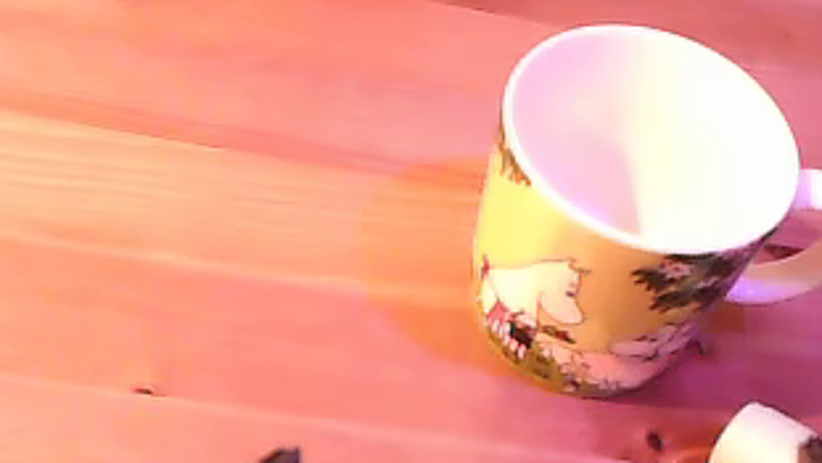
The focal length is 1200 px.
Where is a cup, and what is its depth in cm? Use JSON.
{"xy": [643, 165], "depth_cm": 37.2}
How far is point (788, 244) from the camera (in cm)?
41.6
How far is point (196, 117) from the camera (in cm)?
39.7
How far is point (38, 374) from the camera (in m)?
0.33
